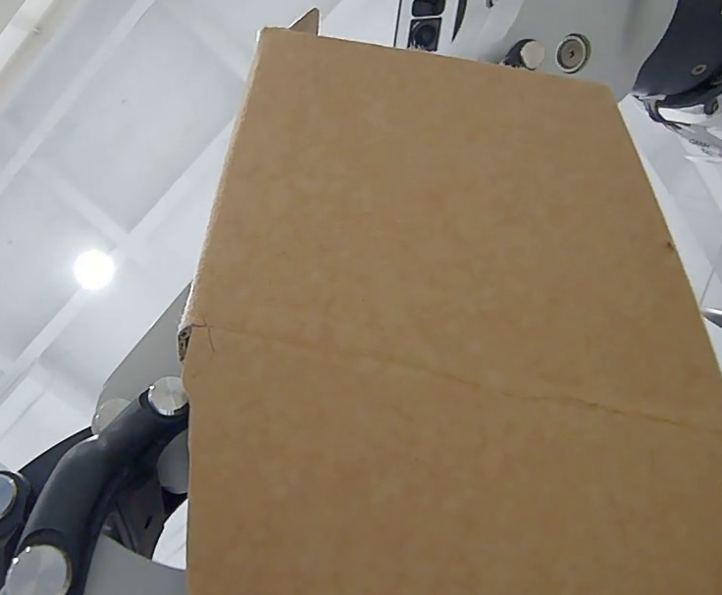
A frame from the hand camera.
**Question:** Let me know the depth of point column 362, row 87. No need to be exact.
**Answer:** about 9 centimetres

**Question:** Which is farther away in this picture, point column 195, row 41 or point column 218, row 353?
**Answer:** point column 195, row 41

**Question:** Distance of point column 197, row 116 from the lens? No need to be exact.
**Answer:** about 271 centimetres

